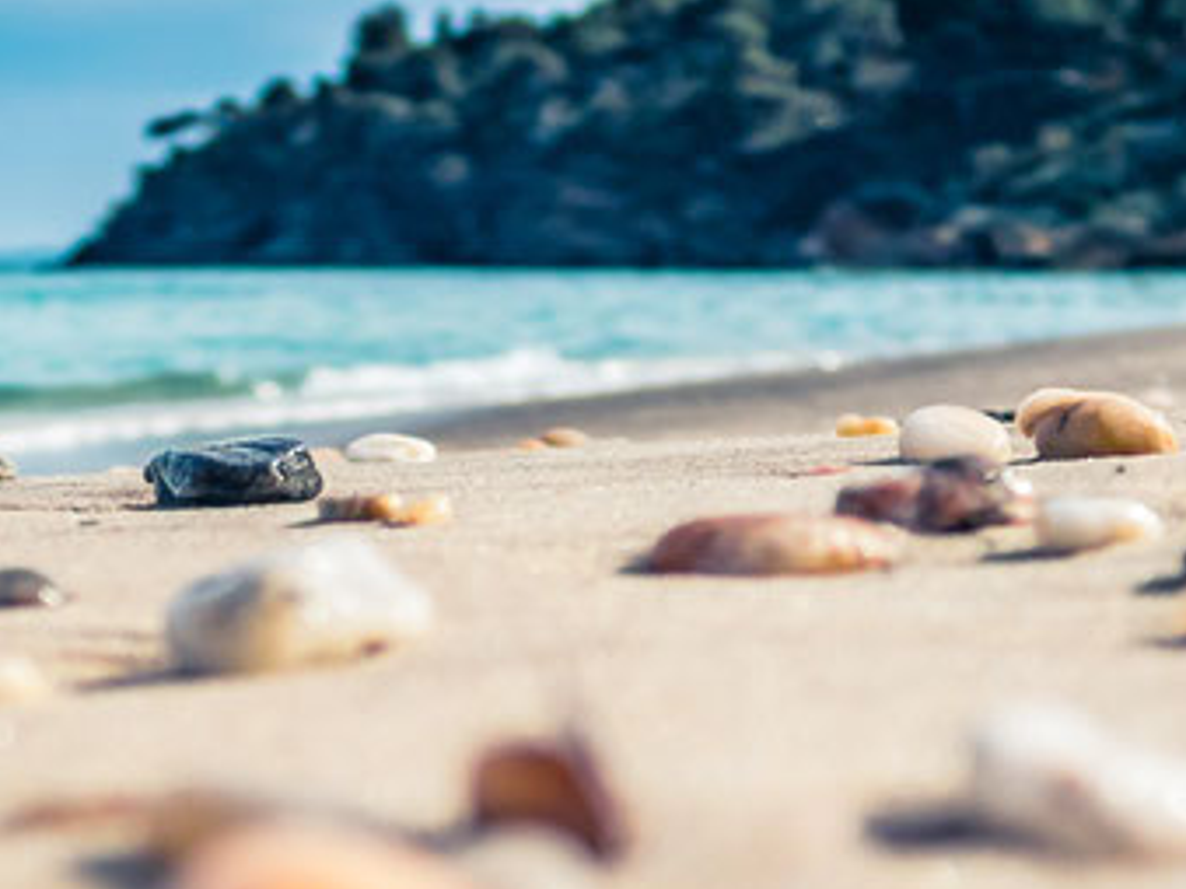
Prompt: Where along the depth axis is the small white rock at column 295, row 610, counting from the camera?
Response: 30.7 cm

Prompt: From where the camera sits, does the point at column 1079, row 852 lie nearer than the point at column 236, row 621? Yes or no?
Response: yes

Prompt: I'd like to know the distance between the small white rock at column 295, row 610 and the point at column 236, row 621.
Response: 0.8 cm

Prompt: Depth estimate for the point at column 320, row 596, please.
Response: 31.0 cm

Prompt: Checking: how far is the point at column 320, row 596 from the point at column 1079, row 852?
Response: 12.0 cm

